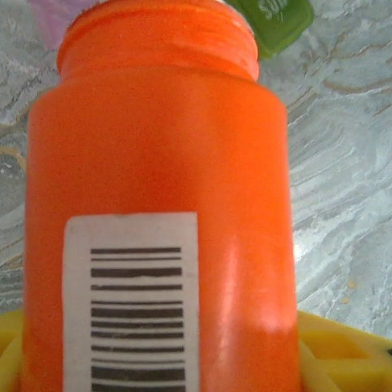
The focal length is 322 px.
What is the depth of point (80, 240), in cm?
5.4
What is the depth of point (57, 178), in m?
0.06
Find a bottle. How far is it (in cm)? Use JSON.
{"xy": [158, 205], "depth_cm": 5.3}
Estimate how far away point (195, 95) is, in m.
0.06
